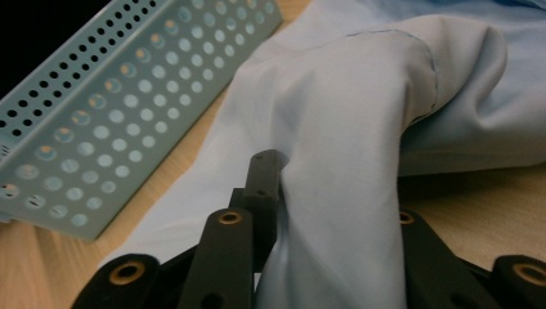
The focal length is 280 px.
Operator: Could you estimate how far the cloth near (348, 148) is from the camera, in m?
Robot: About 0.069 m.
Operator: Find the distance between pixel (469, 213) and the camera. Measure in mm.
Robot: Its depth is about 112 mm.
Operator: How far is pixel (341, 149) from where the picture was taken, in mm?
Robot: 71 mm, roughly.
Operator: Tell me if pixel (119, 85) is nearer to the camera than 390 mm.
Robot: Yep.
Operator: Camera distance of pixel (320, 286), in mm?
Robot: Estimated at 68 mm.
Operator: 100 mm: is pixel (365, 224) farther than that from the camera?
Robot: Nope.
